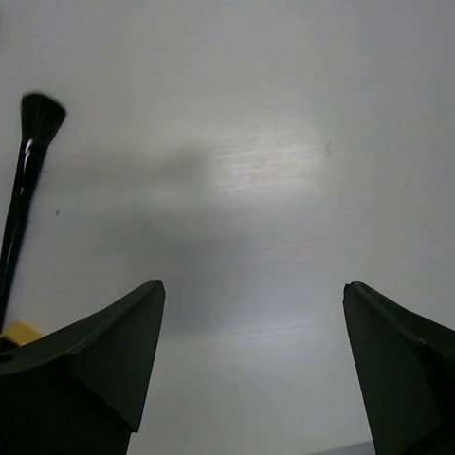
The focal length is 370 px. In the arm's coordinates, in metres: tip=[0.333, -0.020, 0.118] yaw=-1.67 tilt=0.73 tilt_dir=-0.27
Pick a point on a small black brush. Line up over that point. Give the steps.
Small black brush: at (43, 114)
Where the gripper would land: (226, 236)
Gap right in the picture ≈ -0.119 m
Gap up in the picture ≈ 0.086 m
Picture right, in the arm's axes = (cos(yaw), sin(yaw)) = (cos(-1.67), sin(-1.67)) = (-0.099, -0.995)
Picture up, in the arm's axes = (-sin(yaw), cos(yaw)) = (0.995, -0.099)
Move = gap right × picture right + gap up × picture up = -0.119 × (-0.099, -0.995) + 0.086 × (0.995, -0.099) = (0.097, 0.110) m
New position = tip + move = (0.333, -0.020) + (0.097, 0.110) = (0.430, 0.090) m
Length of the move = √(0.097² + 0.110²) = 0.147 m
Lined up to begin with (within 0.02 m)? 0.147 ≥ 0.02, so no
